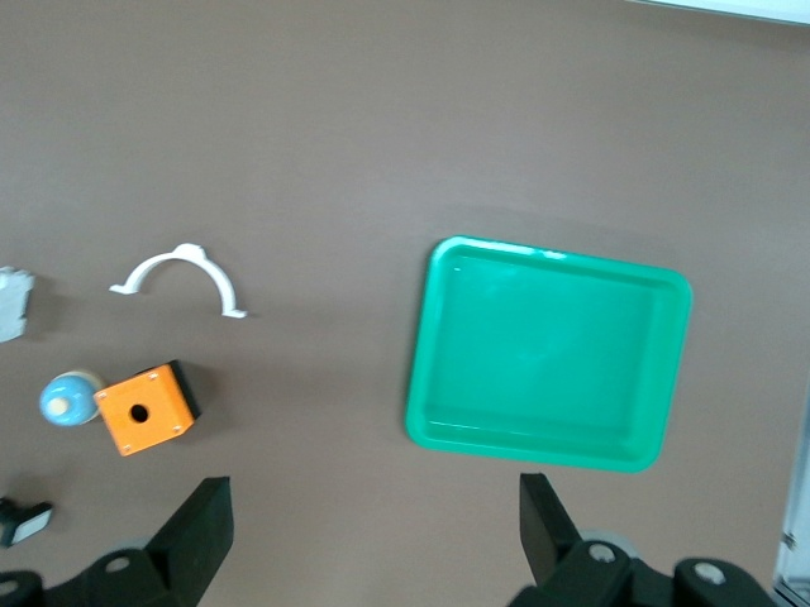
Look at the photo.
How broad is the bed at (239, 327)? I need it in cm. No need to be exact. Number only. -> not visible
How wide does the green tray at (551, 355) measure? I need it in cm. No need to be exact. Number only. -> 33
